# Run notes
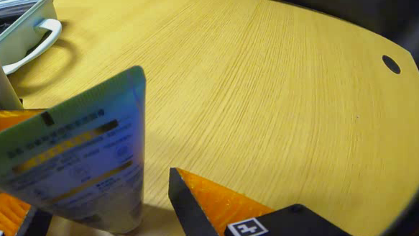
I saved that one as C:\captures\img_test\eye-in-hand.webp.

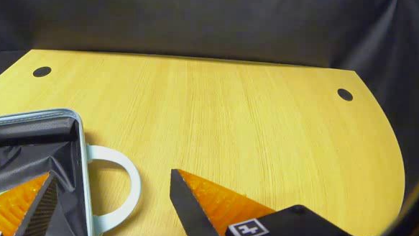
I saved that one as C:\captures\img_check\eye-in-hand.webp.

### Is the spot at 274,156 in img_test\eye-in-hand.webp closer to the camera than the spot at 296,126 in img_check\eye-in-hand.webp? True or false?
True

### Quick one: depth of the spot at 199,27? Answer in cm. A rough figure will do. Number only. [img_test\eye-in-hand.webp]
36

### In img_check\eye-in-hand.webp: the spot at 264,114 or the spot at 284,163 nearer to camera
spot at 284,163

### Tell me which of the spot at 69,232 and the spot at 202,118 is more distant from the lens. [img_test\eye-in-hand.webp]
spot at 202,118

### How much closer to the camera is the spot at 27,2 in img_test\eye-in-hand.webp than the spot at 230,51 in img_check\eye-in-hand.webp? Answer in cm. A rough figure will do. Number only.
37

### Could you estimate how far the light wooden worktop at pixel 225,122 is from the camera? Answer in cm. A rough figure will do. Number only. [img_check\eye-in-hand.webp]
46

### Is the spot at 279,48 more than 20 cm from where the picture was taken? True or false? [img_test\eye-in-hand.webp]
True

